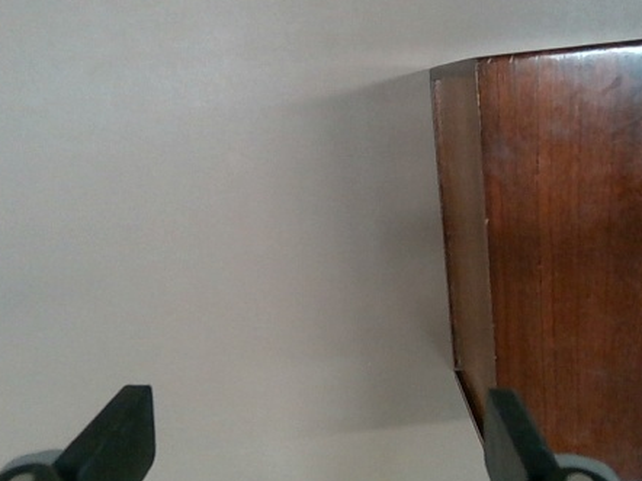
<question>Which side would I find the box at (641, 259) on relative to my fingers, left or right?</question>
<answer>Aligning the TCP with the box at (641, 259) requires a shift to the right.</answer>
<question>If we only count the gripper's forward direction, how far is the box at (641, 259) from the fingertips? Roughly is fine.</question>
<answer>Measured along the approach axis, the fingertips are short of the box at (641, 259) by 24 cm.</answer>
